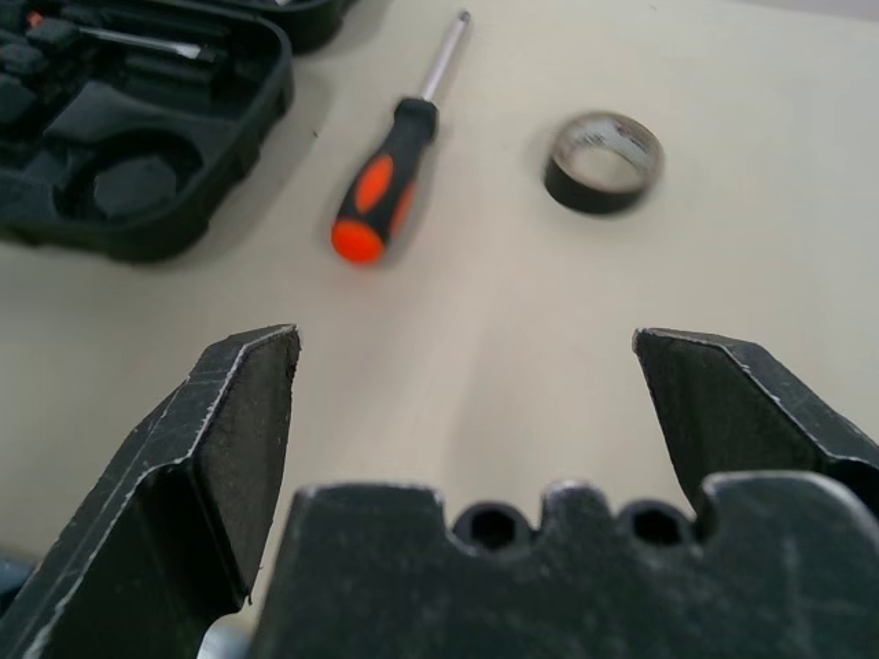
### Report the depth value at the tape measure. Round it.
~24 centimeters

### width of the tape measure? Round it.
~5 centimeters

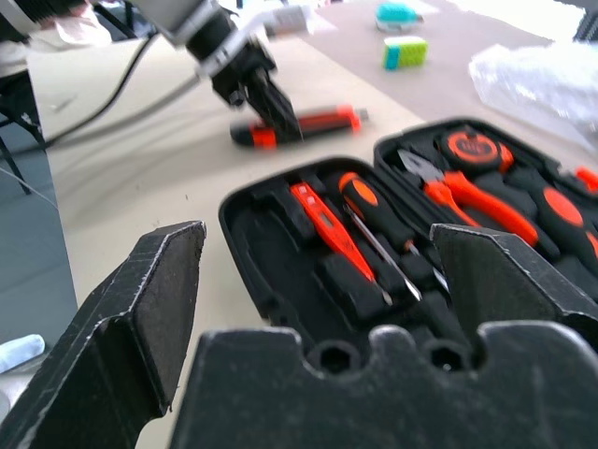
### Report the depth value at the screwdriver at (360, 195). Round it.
~30 centimeters

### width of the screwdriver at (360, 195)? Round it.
~2 centimeters

